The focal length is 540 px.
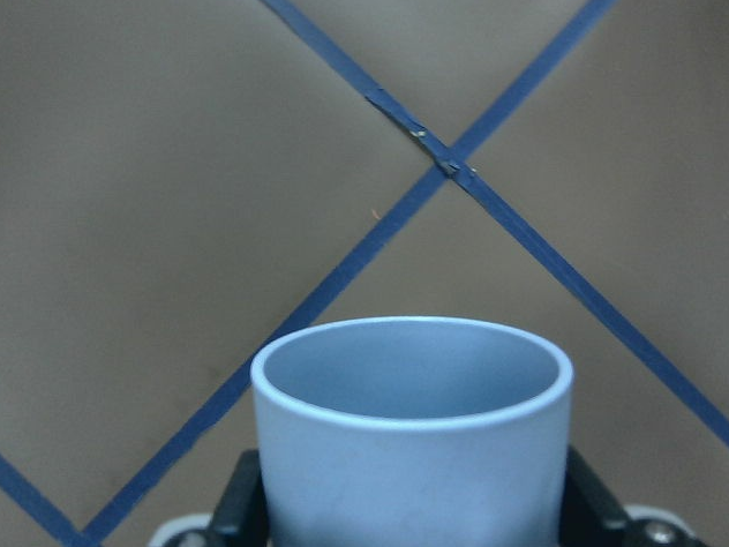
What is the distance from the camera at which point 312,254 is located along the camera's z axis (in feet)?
0.824

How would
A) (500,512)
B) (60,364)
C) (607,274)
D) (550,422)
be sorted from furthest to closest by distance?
(607,274), (60,364), (550,422), (500,512)

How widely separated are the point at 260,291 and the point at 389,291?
0.060 meters

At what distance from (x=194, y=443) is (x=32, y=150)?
5.97 inches

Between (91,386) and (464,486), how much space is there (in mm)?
181

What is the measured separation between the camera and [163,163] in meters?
0.248

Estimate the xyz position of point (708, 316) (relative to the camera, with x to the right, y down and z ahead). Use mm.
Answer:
(174, 22, 269)

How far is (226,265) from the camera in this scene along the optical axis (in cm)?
24.7

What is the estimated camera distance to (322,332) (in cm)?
19.9

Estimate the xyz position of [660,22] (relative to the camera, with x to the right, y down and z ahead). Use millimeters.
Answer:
(154, -131, 277)

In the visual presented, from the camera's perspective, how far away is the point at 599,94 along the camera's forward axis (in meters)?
0.271

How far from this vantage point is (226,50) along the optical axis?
0.833ft

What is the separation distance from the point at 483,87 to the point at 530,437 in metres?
0.184

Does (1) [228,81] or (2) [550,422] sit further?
(1) [228,81]

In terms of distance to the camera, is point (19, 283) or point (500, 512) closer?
point (500, 512)

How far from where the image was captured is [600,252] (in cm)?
26.6

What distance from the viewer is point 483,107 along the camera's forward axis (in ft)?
0.869

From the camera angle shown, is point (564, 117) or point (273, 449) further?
point (564, 117)

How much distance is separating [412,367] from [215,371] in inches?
3.78

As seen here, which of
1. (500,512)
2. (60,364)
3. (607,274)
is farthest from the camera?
(607,274)

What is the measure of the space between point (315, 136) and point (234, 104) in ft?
0.133

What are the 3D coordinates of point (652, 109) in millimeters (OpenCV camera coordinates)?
(147, -84, 274)

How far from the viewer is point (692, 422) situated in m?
0.265
